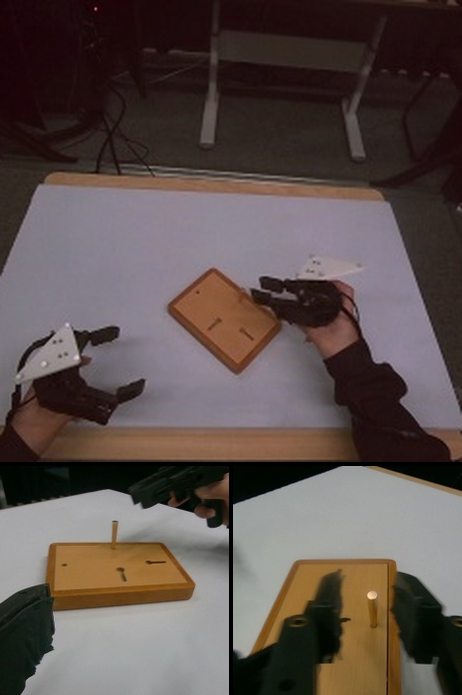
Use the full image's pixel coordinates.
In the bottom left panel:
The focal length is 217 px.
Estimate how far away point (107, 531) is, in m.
0.413
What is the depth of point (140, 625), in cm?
22.5
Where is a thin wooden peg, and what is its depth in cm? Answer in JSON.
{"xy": [113, 535], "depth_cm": 29.6}
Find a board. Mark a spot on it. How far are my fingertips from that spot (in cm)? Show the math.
Where the fingertips would meet: pixel (156, 599), depth: about 11.4 cm
Board: pixel (115, 575), depth: about 25.8 cm
Ahead = object depth - fingertip depth = 25.8 - 11.4 = 14.4 cm
Right of the fingertips: about -3.5 cm
Down from the fingertips: about -2.0 cm
Distance = sqrt(ahead^2 + right^2 + down^2) = sqrt(14.4^2 + (-3.5)^2 + (-2.0)^2) = 15.0 cm
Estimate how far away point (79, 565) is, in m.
0.263
